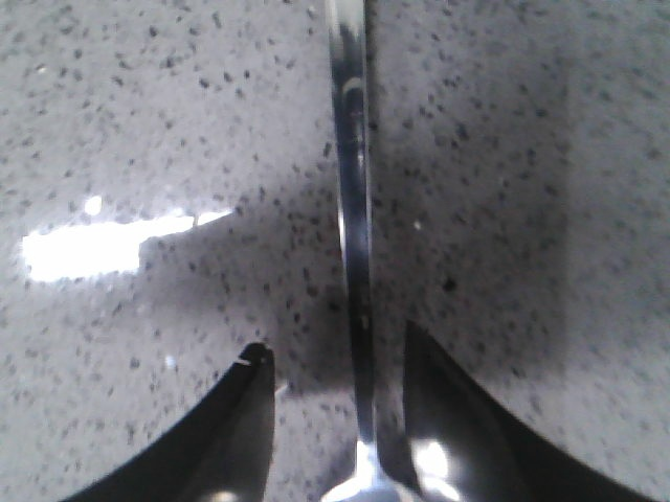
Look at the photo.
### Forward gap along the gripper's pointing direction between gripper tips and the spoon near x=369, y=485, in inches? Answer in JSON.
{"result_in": 0.5}

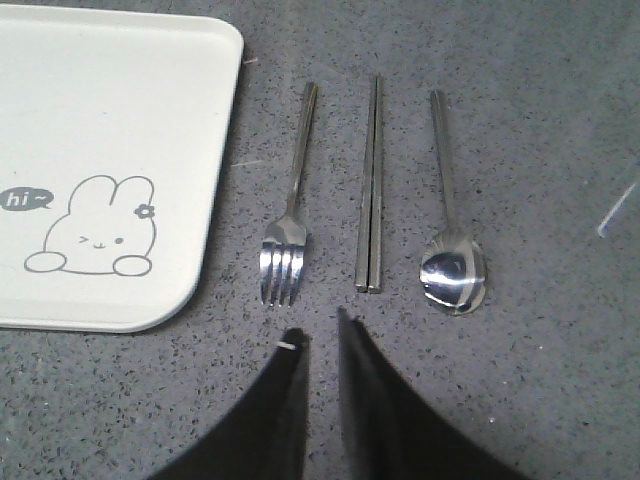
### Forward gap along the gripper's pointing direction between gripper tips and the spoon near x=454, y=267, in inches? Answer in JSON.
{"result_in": 6.0}

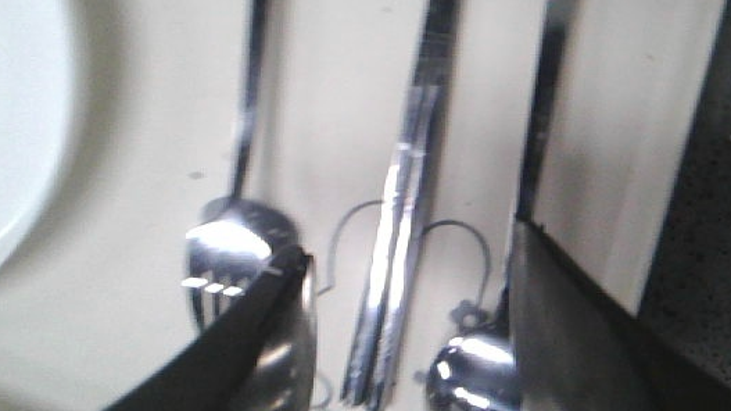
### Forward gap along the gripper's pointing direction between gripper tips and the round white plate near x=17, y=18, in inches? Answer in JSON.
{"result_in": 4.6}

